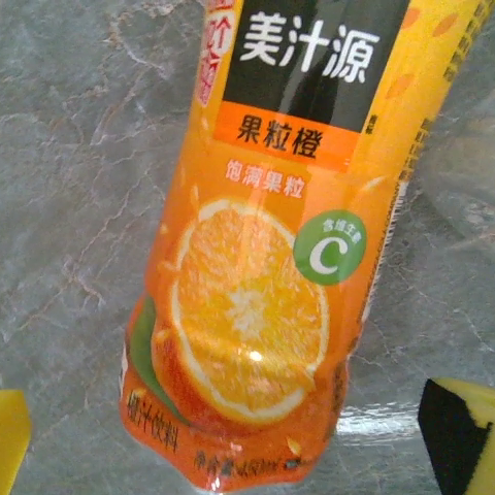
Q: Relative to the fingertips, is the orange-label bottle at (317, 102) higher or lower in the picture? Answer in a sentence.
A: The orange-label bottle at (317, 102) is higher in the picture.
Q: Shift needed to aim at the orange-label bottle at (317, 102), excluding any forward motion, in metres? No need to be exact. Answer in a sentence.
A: Jog 0.02 m right and 0.06 m up.
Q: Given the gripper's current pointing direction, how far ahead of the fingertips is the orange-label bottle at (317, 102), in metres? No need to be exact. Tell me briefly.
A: Approximately 0.01 m.
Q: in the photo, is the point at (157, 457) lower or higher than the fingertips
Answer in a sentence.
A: In the photo, the point at (157, 457) appears lower than the fingertips.
